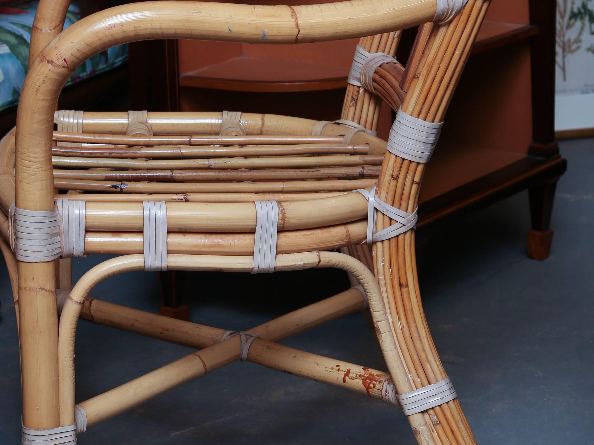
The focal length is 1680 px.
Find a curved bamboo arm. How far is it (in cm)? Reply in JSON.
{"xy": [182, 27], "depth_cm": 162.8}
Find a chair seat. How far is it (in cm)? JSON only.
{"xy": [206, 179], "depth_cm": 182.8}
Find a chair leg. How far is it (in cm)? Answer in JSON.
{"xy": [41, 419], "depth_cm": 169.9}
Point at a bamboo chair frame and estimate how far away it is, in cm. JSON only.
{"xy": [281, 148], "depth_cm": 189.8}
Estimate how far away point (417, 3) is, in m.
1.677
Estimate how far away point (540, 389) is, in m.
2.211
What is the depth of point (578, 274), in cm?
261.3
